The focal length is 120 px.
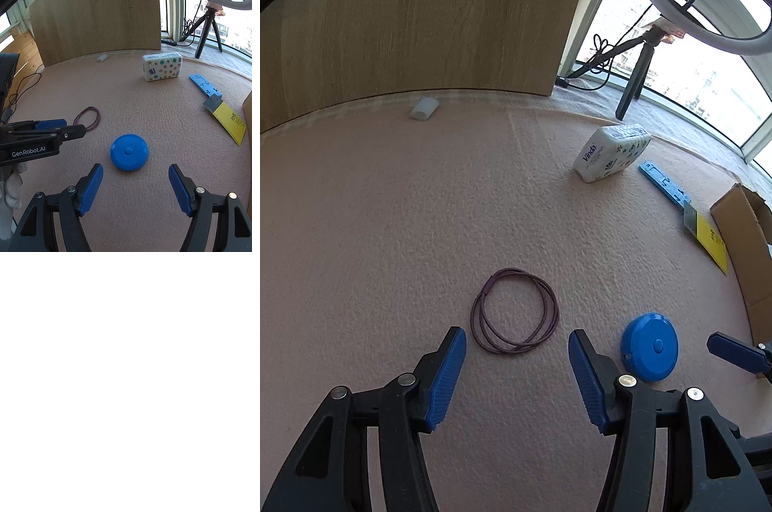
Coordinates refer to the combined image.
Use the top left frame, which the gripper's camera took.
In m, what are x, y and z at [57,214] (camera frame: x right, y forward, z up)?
(-0.114, 0.128, -0.136)

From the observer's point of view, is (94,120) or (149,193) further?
(94,120)

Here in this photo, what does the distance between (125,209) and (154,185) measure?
0.049m

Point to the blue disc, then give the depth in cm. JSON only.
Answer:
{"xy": [129, 152], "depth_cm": 14.8}

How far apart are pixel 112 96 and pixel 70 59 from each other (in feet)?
1.140

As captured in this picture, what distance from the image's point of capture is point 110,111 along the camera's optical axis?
0.674 feet

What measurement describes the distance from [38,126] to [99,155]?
0.108m

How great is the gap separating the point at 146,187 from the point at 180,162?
2.15 inches

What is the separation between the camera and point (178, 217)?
10.4cm

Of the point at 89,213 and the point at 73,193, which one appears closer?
the point at 73,193

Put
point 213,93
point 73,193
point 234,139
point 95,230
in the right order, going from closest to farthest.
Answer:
point 73,193
point 95,230
point 234,139
point 213,93

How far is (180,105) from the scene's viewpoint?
7.32 inches

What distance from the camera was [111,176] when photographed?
0.488 ft

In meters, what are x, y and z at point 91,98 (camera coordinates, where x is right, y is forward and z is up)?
(-0.071, 0.234, 0.056)

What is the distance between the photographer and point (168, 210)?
0.112 meters

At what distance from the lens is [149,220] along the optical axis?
11.1 cm

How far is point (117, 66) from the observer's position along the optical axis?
28.1 cm

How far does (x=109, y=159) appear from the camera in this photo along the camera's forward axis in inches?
6.38
